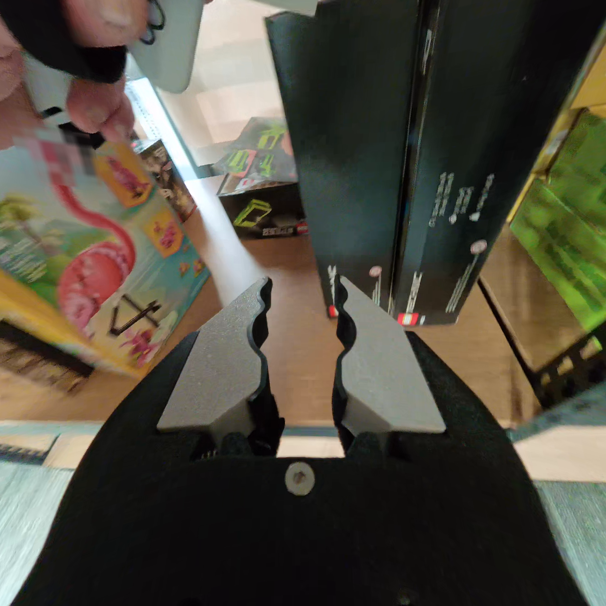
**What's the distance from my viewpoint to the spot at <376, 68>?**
About 0.132m.

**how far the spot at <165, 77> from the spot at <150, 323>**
About 0.273m.

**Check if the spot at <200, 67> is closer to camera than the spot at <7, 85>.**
No.

